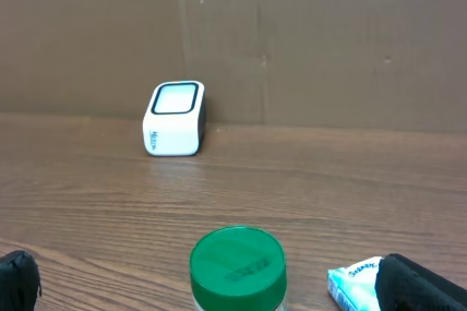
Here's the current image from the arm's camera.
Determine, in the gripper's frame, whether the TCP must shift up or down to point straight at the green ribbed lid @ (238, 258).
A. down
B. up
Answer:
A
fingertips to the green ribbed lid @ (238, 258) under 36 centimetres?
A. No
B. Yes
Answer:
B
